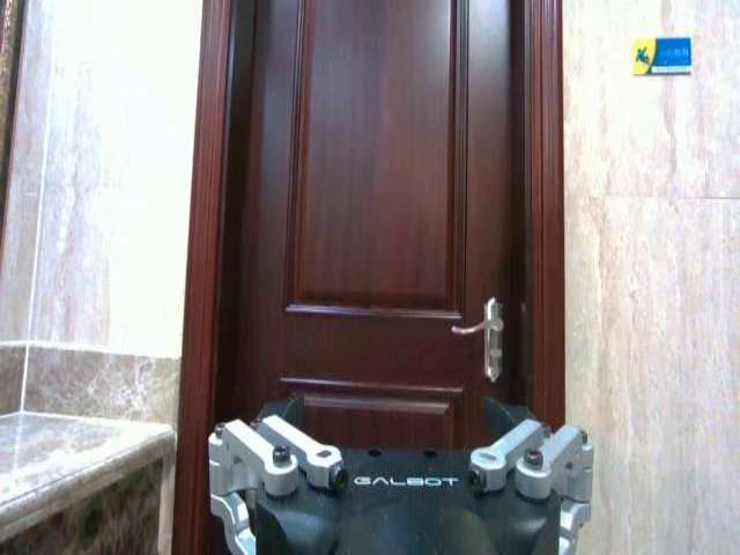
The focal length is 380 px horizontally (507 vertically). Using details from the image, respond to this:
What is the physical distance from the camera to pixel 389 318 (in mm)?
921

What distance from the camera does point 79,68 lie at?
927 mm

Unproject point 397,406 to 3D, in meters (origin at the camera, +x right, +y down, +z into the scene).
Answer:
(0.050, 0.228, 0.902)

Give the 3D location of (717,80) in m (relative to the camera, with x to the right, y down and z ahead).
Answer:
(0.744, -0.326, 0.821)

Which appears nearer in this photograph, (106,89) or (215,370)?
(215,370)

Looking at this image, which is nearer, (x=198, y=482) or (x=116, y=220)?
(x=198, y=482)

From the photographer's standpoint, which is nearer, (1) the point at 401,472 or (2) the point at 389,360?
(1) the point at 401,472

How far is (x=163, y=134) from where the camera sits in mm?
898

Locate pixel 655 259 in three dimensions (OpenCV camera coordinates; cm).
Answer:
(59.4, -3.2, 79.7)

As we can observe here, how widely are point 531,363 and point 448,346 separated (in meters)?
0.193

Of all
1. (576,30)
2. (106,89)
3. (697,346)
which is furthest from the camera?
(106,89)

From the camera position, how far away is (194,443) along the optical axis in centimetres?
80.9

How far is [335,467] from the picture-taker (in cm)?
12.8

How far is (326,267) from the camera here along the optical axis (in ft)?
3.089

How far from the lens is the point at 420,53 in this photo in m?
0.976

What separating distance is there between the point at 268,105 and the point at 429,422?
28.89 inches

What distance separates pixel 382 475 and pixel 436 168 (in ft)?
2.853

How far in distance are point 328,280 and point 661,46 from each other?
0.856 meters

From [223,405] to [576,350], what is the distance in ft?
2.583

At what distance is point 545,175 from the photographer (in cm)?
81.3

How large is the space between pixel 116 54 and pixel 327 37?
1.726 feet

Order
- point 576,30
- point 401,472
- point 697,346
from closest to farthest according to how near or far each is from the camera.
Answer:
point 401,472 → point 697,346 → point 576,30

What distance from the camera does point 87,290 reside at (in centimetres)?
87.1
